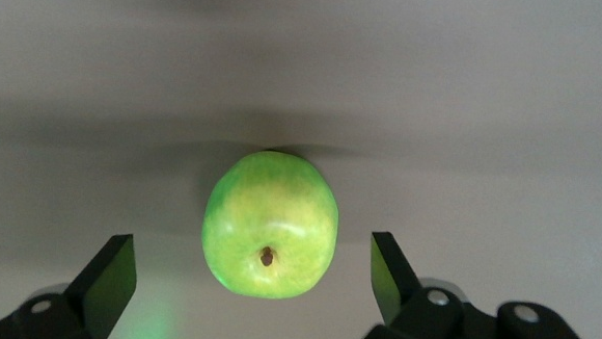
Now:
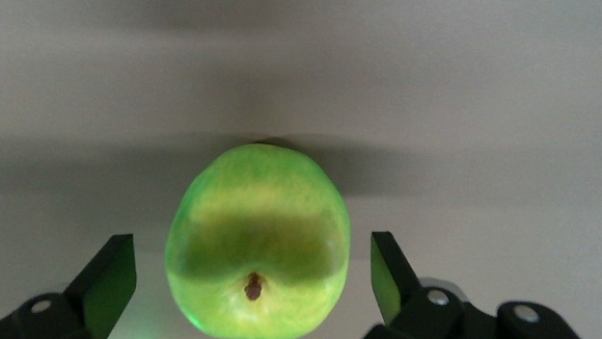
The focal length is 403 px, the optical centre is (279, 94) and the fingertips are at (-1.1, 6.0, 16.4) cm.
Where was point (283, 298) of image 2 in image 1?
[289, 265]
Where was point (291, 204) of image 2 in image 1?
[296, 197]
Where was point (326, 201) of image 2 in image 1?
[321, 196]
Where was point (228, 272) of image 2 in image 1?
[250, 245]
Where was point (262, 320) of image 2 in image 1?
[272, 281]
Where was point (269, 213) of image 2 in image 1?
[280, 203]
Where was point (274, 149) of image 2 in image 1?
[283, 156]
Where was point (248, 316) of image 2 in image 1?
[262, 278]
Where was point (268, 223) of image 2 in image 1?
[279, 210]
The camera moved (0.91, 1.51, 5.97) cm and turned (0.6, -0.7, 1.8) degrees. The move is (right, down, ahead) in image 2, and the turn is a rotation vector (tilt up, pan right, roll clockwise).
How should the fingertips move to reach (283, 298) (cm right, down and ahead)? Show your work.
Match in image 1: (289, 265)
Lens distortion: small
With the camera's turn undone = (289, 265) rotated by (-0.6, 0.7, -1.8) degrees = (299, 270)
Disparity in y = 270 - 298 = -28 px
Pixels from centre = 270 - 94 = 176 px
Depth = (focal length · move down - pixels from centre · move ahead) / disparity = (403 · 1.51 - 176 · 5.97) / (-28) = (608.53 - 1050.72) / (-28) = -442.19 / (-28) = 15.8 cm
Right of the camera = (x - centre x) · depth / focal length = (283 - 279) · 15.8 / 403 = 0.2 cm
Down from the camera = (y - centre y) · depth / focal length = (298 - 94) · 15.8 / 403 = 8.0 cm
From the fingertips = (right, down, depth) - fingertips = (0.2, 8.0, 15.8) - (-1.1, 6.0, 16.4) = (1.3, 2.0, -0.6) cm
Between the fingers? no
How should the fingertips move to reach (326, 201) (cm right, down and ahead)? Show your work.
Match in image 1: (321, 196)
Lens distortion: small
With the camera's turn undone = (321, 196) rotated by (-0.6, 0.7, -1.8) degrees = (329, 199)
Disparity in x = 329 - 326 = 3 px, too small to triangulate
Depth ≈ 16.9 cm
Right of the camera = (x - centre x) · depth / focal length = (326 - 279) · 16.9 / 403 = 2.0 cm
Down from the camera = (y - centre y) · depth / focal length = (201 - 94) · 16.9 / 403 = 4.5 cm
From the fingertips = (right, down, depth) - fingertips = (2.0, 4.5, 16.9) - (-1.1, 6.0, 16.4) = (3.1, -1.5, 0.5) cm
Between the fingers? maybe
